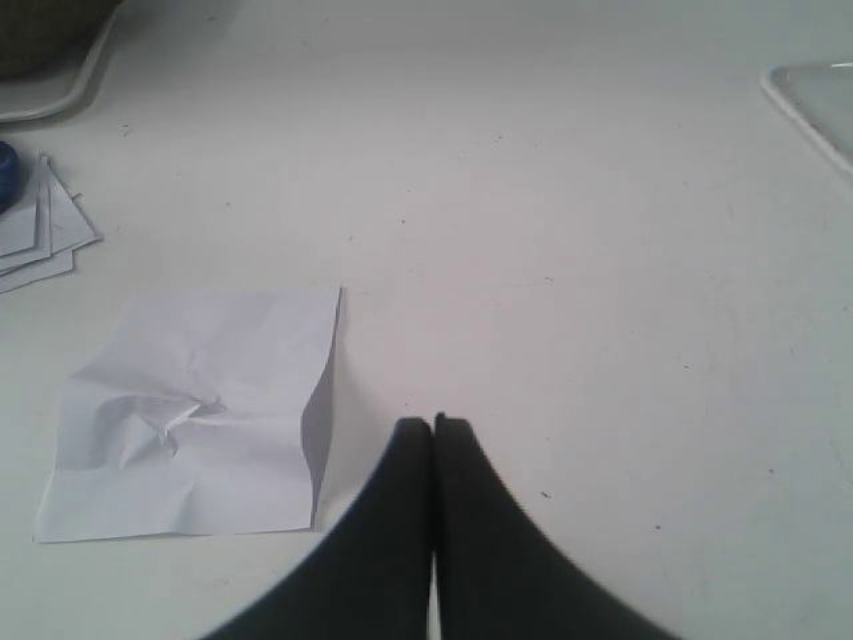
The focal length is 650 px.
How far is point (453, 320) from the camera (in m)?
0.315
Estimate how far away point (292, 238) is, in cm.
36.2
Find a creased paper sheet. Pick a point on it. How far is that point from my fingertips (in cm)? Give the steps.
Where the fingertips would meet: pixel (433, 465), depth ≈ 12.0 cm
Creased paper sheet: pixel (201, 415), depth ≈ 26.8 cm
Forward = object depth - fingertip depth = 26.8 - 12.0 = 14.8 cm
Right of the fingertips ≈ -9.2 cm
Down from the fingertips ≈ 1.9 cm
Straight-line distance = sqrt(forward^2 + right^2 + down^2) = sqrt(14.8^2 + (-9.2)^2 + 1.9^2) = 17.5 cm
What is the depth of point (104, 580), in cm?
23.1
